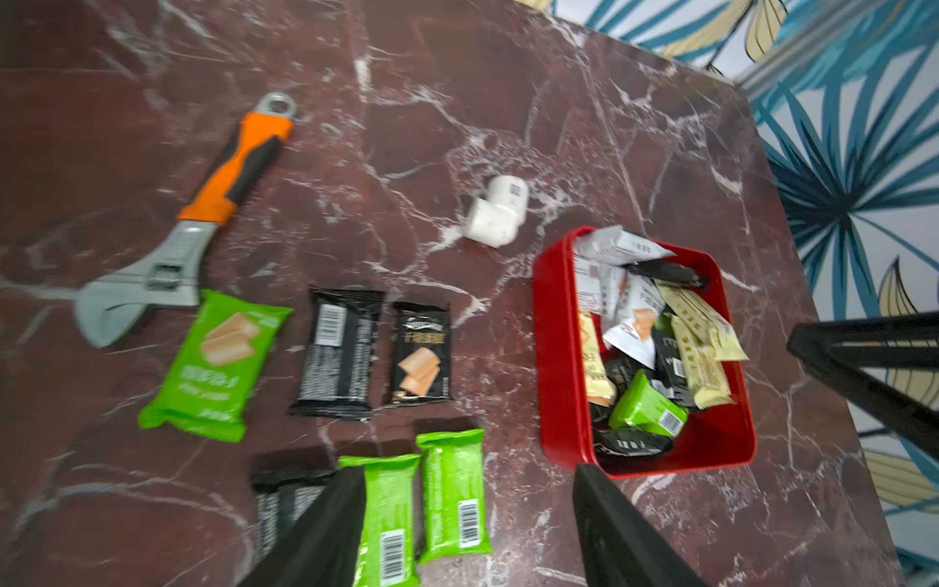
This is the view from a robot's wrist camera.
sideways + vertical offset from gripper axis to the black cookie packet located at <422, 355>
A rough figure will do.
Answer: Move 3 cm left and 6 cm down.
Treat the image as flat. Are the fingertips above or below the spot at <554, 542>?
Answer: The fingertips appear above the spot at <554, 542> in the image.
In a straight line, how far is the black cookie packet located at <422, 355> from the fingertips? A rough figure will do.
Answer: Distance is 15 cm.
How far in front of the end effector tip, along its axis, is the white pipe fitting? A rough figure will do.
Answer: It's 22 cm.
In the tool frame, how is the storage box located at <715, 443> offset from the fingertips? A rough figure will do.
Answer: The gripper should go 24 cm right, 18 cm down and 16 cm forward.
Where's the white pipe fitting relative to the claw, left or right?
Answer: Right, that's it.
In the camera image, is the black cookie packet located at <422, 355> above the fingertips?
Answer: Yes.
